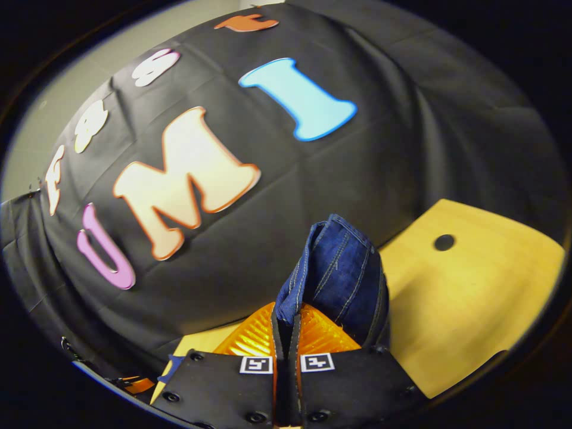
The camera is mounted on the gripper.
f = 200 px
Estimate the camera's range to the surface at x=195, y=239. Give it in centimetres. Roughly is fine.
about 38 cm
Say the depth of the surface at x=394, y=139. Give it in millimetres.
about 364 mm
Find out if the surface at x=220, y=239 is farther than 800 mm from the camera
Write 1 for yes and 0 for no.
0
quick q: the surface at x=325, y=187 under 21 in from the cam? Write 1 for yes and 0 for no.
1
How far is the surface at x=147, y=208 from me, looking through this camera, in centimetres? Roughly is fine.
about 36 cm
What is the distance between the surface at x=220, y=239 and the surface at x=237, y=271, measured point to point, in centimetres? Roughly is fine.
about 9 cm
